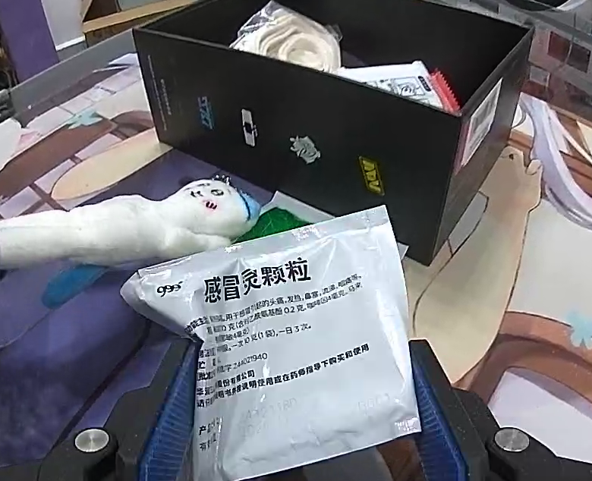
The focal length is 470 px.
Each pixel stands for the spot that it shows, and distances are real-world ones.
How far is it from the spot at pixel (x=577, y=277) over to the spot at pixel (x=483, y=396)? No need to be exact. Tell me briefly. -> 79 millimetres or so.
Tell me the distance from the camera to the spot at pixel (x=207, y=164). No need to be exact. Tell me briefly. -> Depth: 248 millimetres.
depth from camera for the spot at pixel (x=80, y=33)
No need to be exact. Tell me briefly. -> 1373 millimetres.
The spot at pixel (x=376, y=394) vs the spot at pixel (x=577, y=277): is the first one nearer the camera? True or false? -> true
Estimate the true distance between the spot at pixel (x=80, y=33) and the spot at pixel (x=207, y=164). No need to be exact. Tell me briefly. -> It's about 1487 millimetres.
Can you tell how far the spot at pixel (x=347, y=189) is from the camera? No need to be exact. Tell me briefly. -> Roughly 194 millimetres from the viewpoint.
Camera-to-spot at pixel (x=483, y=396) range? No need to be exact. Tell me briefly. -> The camera is 150 millimetres from the spot at pixel (x=483, y=396).
